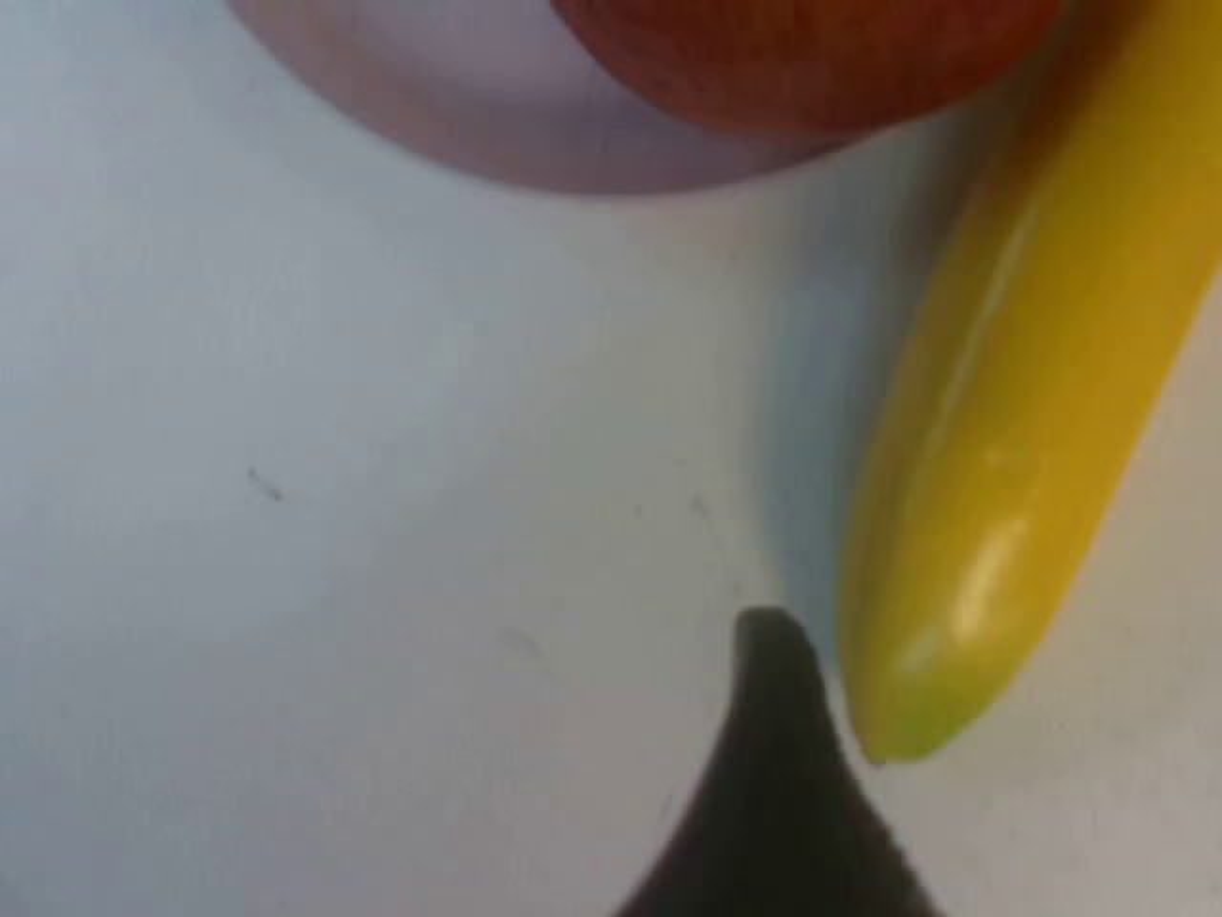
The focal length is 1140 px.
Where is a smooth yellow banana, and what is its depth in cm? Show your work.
Position in the image: (1012, 440)
Opposite edges: (917, 321), (1142, 425)
Size in pixels = √((1142 − 917)² + (425 − 321)²) = 248 px
True size ≈ 3.4 cm
Distance from the camera = focal length × true size ÷ size in pixels = 1140 × 3.4 ÷ 248 = 15.6 cm
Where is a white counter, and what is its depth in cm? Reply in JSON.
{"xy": [344, 572], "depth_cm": 21.7}
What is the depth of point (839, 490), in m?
0.198
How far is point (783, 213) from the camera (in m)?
0.196
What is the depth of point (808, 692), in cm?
9.6
